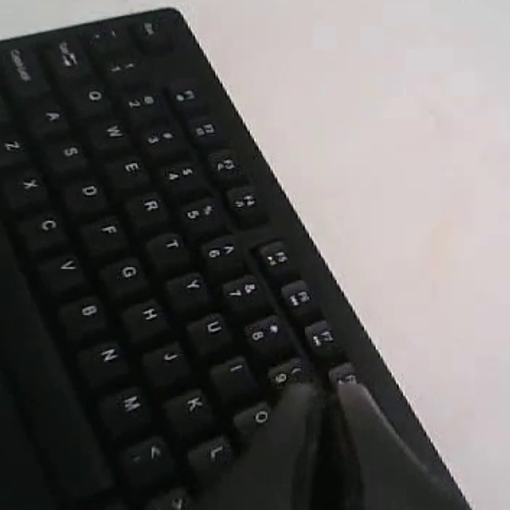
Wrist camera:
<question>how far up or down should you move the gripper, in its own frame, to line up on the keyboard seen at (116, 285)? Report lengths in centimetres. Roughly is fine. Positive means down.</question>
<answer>2</answer>
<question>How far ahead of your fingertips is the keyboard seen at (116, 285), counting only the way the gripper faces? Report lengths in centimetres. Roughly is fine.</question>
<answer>14</answer>
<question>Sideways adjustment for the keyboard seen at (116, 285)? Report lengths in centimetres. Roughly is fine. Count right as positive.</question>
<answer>-7</answer>
